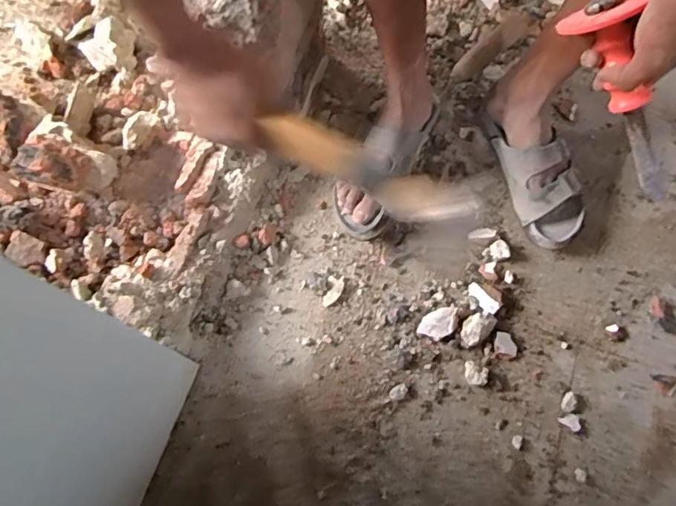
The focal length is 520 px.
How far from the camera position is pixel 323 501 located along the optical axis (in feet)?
2.183

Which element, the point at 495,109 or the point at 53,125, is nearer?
the point at 53,125

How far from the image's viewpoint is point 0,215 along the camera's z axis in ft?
2.295

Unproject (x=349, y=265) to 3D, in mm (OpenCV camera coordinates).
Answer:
(17, 18, 769)

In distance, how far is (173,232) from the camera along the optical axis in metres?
0.736

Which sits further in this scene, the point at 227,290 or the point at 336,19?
the point at 336,19

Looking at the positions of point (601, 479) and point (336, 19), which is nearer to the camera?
point (601, 479)

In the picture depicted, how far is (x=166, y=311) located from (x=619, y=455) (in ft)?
2.047

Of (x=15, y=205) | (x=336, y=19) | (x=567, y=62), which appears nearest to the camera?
(x=567, y=62)

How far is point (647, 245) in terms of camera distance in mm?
796

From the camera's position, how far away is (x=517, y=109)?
2.464ft

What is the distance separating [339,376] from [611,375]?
0.374 m

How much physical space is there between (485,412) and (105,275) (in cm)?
54.7

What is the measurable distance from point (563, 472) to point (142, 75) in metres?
0.825

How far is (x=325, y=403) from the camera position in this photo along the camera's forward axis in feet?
2.316

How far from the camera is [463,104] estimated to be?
852 millimetres

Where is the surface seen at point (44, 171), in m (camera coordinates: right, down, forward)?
(-0.381, -0.106, 0.679)

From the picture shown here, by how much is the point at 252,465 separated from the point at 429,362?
0.271 meters

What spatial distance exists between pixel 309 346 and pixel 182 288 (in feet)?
0.622

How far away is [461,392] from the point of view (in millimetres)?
714

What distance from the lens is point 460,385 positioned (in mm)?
717

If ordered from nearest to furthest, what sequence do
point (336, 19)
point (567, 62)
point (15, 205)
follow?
1. point (567, 62)
2. point (15, 205)
3. point (336, 19)

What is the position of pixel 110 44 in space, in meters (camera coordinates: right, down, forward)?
(-0.352, -0.322, 0.809)
